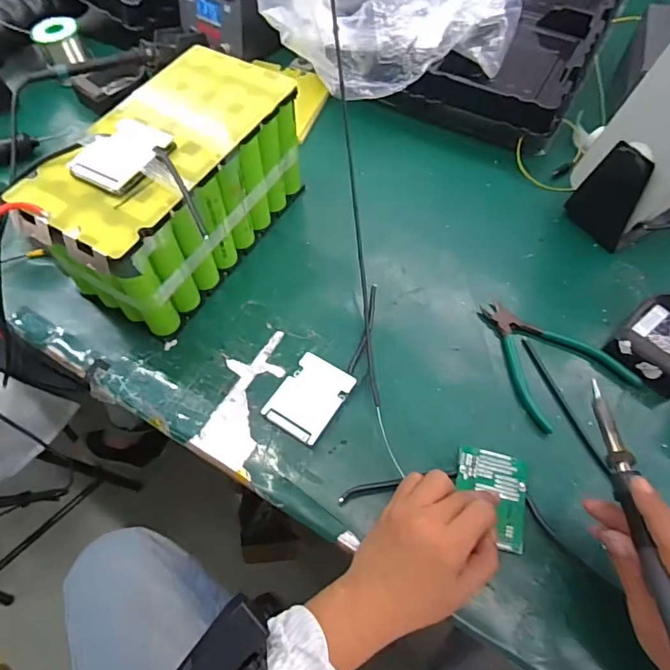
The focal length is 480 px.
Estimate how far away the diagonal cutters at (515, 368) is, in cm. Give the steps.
Opposite edges: (482, 308), (548, 434)
True size ≈ 14.8 cm
Apparent size = √((548 - 482)² + (434 - 308)²) = 142 px
Distance from the camera = focal length · true size / apparent size = 480 · 14.8 / 142 = 50.0 cm
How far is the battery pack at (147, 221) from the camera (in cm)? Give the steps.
Opposite edges: (77, 286), (293, 78)
True size ≈ 32.3 cm
Apparent size = √((293 - 77)² + (286 - 78)²) = 300 px
Distance from the camera = focal length · true size / apparent size = 480 · 32.3 / 300 = 51.7 cm
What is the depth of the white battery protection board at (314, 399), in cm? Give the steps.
Opposite edges: (332, 364), (284, 430)
True size ≈ 8.1 cm
Apparent size = √((332 - 284)² + (430 - 364)²) = 82 px
Distance from the camera = focal length · true size / apparent size = 480 · 8.1 / 82 = 47.4 cm
